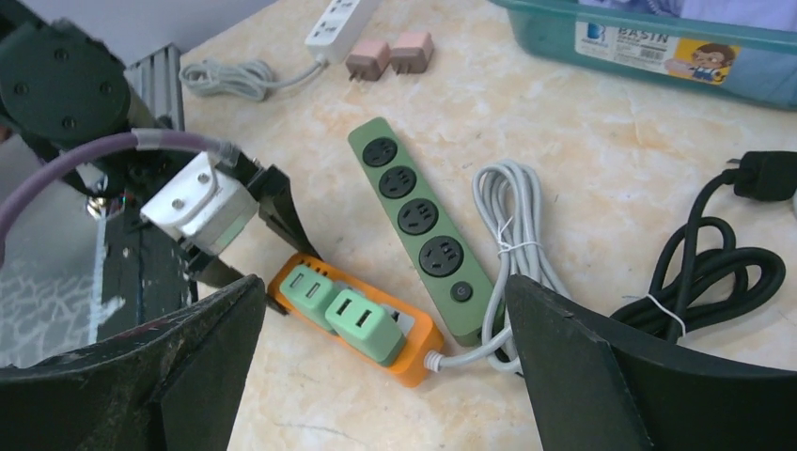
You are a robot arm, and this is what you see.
(1) Excluding the object nearer the right edge of the view, which one remains, the green power strip at x=455, y=279 or the plug at x=765, y=182?
[A] the green power strip
[B] the plug
Solution: [A] the green power strip
(2) Suppose the plug at x=765, y=182 and the green power strip at x=455, y=279 swapped positions. From the camera's view, which side of the plug at x=765, y=182 would the green power strip at x=455, y=279 sit on, left or right?
[A] left
[B] right
Solution: [B] right
(3) With y measured upward from the image's bottom edge, which of the green power strip at x=455, y=279 or the plug at x=765, y=182 comes first when sorting by y ascending?
[A] the plug
[B] the green power strip
Solution: [B] the green power strip
